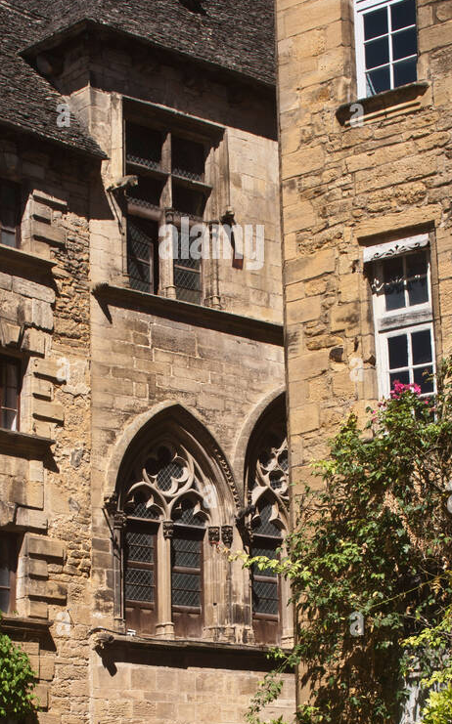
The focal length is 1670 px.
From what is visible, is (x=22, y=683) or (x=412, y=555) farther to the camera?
(x=22, y=683)

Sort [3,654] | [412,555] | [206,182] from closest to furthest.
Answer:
1. [412,555]
2. [3,654]
3. [206,182]

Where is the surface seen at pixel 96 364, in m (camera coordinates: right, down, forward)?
(-1.58, 0.04, 20.38)

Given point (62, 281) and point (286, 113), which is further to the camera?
point (62, 281)

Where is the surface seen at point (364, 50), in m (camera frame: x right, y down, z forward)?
(1.35, -3.03, 16.16)

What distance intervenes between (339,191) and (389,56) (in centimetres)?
141

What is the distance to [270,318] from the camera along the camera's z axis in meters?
22.7

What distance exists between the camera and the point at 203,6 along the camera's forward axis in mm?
23706

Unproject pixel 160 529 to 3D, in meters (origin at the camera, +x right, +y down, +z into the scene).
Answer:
(-0.81, 2.07, 20.84)

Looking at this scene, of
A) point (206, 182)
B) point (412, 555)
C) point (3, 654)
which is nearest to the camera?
point (412, 555)

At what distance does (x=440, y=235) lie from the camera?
14.9m

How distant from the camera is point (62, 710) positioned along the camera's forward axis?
1883 cm

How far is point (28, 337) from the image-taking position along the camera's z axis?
19.6 m

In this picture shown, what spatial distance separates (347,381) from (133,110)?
25.4 feet

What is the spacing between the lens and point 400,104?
15.5m

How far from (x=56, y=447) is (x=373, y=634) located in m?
6.36

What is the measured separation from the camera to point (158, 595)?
20496 millimetres

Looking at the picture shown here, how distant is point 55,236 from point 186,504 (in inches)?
150

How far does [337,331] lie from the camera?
15.5 m

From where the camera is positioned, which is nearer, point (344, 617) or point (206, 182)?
point (344, 617)

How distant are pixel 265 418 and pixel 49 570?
437 centimetres

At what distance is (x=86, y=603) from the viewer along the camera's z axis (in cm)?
1952

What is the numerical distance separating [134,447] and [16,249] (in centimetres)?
287
